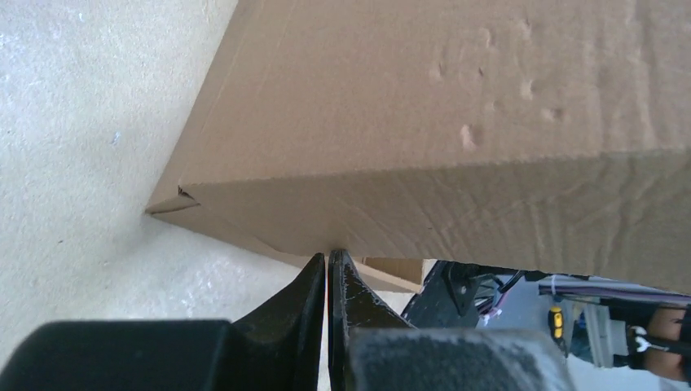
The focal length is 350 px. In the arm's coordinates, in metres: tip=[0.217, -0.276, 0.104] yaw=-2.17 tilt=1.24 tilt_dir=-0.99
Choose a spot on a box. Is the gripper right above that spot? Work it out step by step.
Box: at (447, 129)
Spot straight below the gripper: (332, 256)
Error right in the image: about -0.032 m (measured in the arm's xy plane; from this camera angle, the point appears right of the landing spot)
Error up in the image: about 0.025 m
Image right, in the arm's axes = (cos(yaw), sin(yaw)) = (cos(-2.17), sin(-2.17)) = (-0.564, -0.826)
Image up, in the arm's axes = (-sin(yaw), cos(yaw)) = (0.826, -0.564)
Move = error right * image right + error up * image up = -0.032 * (-0.564, -0.826) + 0.025 * (0.826, -0.564) = (0.039, 0.012) m
New position = tip + move = (0.217, -0.276) + (0.039, 0.012) = (0.256, -0.264) m
Length of the move = sqrt(0.039^2 + 0.012^2) = 0.041 m
Lined up (within 0.02 m)? 0.041 >= 0.02, so no
